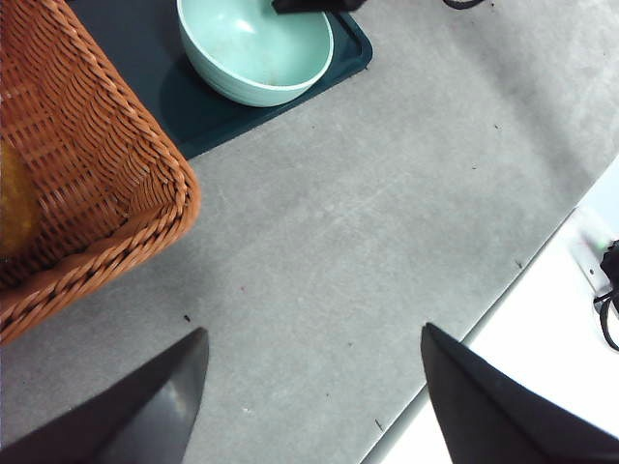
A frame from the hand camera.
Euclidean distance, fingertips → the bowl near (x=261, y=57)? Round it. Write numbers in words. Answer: Thirty-three centimetres
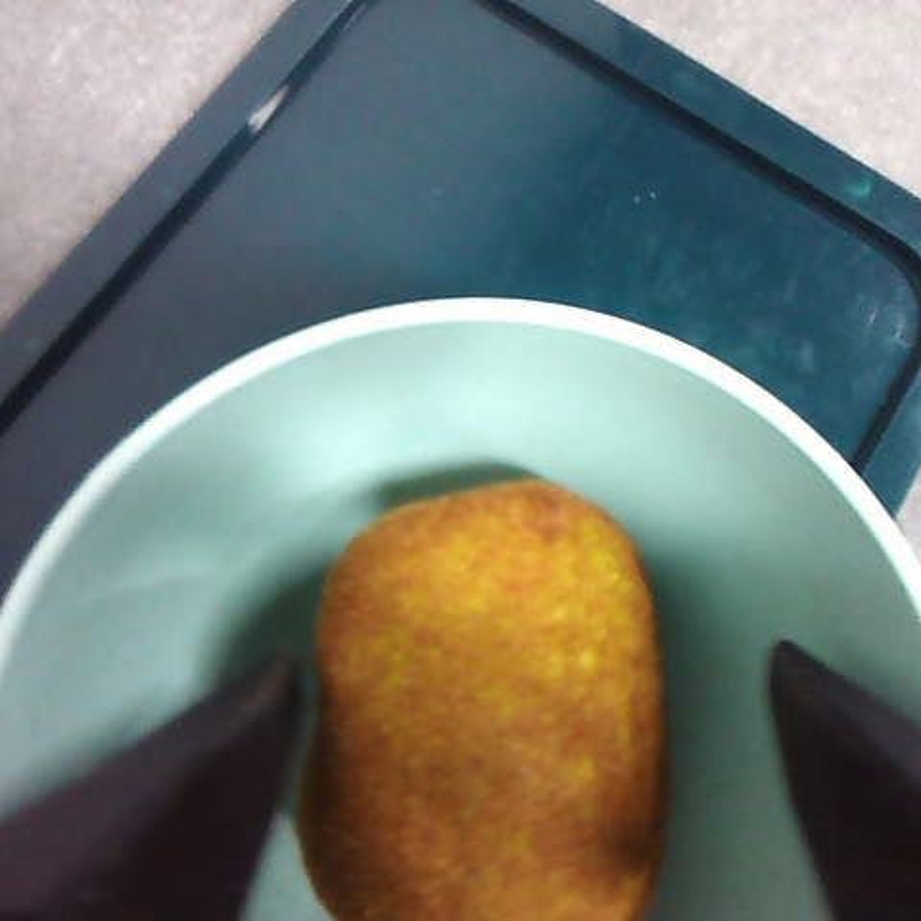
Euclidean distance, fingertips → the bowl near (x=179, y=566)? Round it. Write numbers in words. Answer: Six centimetres
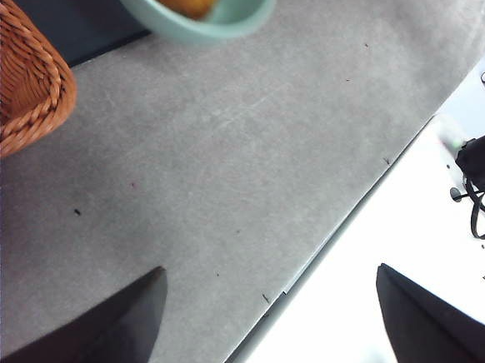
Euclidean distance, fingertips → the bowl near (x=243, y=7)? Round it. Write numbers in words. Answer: Thirty-two centimetres
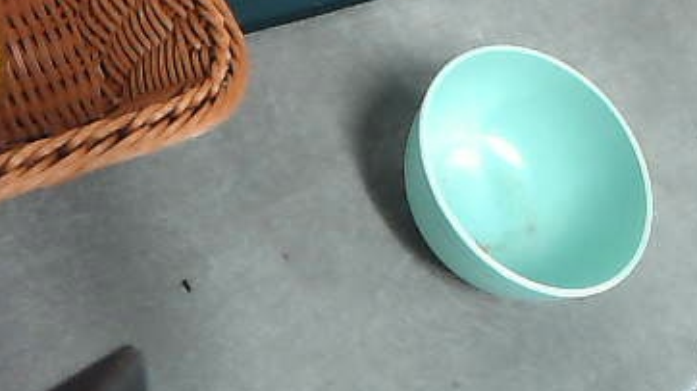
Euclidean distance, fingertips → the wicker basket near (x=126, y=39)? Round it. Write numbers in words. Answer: Twenty-seven centimetres
